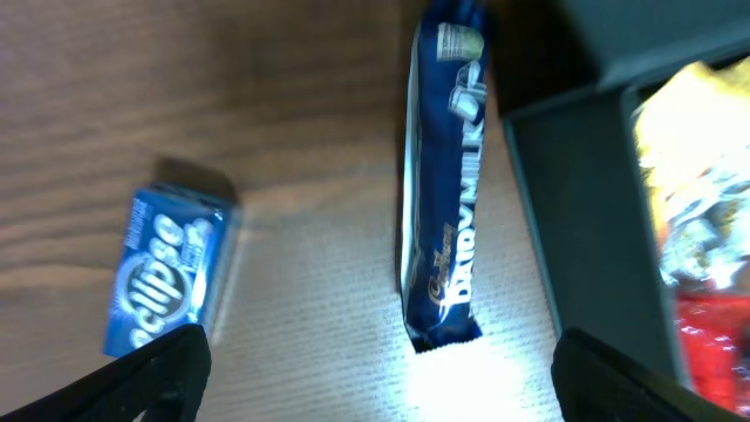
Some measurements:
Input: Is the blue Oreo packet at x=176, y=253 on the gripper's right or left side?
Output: Left.
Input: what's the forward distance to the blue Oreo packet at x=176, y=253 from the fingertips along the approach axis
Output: 0.062 metres.
